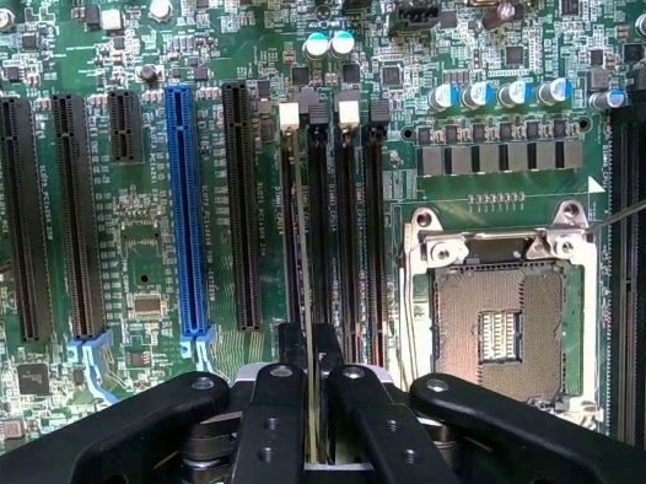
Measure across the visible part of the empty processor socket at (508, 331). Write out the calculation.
True size ≈ 4.8 cm
Edges: (437, 331), (560, 331)
Size in the image = 560 − 437 = 123 px
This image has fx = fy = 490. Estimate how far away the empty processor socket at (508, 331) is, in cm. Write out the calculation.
Depth = focal length × true size / size in the image = 490 × 4.8 / 123 = 19.1 cm
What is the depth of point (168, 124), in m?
0.17
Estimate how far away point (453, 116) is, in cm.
17.9
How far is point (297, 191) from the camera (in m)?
0.18
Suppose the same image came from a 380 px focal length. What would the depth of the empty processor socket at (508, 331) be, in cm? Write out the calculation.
Depth = focal length × true size / size in the image = 380 × 4.8 / 123 = 14.8 cm
